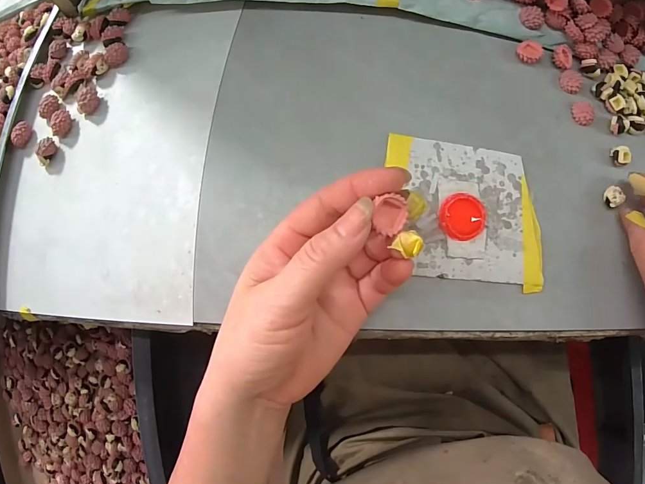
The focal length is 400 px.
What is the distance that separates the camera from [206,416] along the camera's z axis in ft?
0.677

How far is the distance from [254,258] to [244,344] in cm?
4.5

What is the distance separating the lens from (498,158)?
0.244 meters

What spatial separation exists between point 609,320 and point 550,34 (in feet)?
0.765

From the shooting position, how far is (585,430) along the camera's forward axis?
20.39 inches

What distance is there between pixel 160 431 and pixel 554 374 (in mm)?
412

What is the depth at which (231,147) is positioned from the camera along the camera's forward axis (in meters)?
0.256

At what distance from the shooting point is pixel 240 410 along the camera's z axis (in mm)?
200

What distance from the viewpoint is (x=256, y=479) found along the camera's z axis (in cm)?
22.5

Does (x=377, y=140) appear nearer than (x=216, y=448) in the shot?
No

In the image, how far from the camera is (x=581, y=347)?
0.525 meters

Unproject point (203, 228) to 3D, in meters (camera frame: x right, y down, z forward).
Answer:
(-0.079, -0.010, 0.251)

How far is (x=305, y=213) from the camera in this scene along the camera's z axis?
20.0 centimetres

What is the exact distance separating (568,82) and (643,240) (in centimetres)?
13.5

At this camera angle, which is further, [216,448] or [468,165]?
[468,165]

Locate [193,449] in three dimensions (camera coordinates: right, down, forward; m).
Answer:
(-0.089, 0.123, 0.216)

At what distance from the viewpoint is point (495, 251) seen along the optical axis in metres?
0.237

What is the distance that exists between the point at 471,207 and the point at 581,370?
498 millimetres

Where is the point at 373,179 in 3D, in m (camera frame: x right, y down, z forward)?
(0.023, -0.029, 0.182)

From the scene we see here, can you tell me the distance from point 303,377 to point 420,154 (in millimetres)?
154
